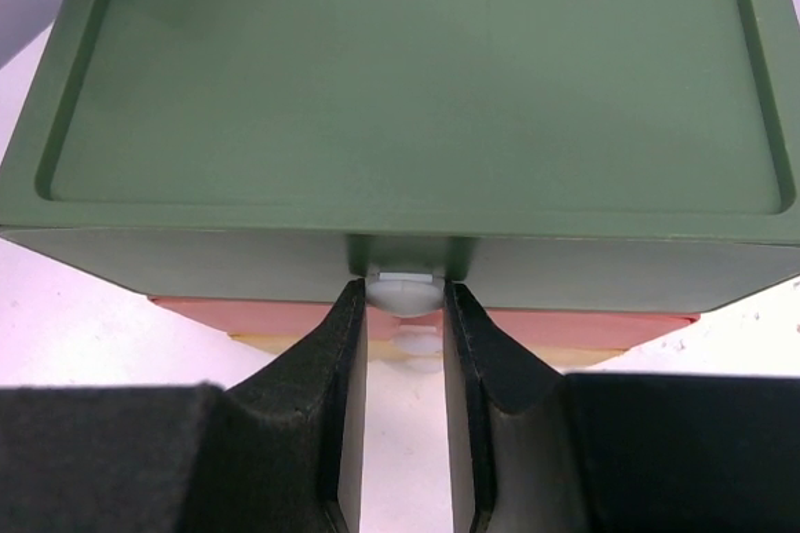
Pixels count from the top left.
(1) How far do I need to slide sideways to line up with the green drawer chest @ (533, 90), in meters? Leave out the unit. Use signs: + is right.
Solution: 0.030
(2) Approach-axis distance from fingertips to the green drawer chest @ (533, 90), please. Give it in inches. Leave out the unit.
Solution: 0.8
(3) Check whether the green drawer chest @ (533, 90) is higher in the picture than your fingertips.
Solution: yes
